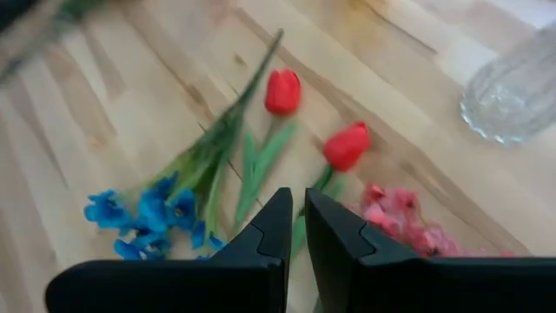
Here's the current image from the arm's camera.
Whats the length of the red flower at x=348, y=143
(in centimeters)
4.3 centimeters.
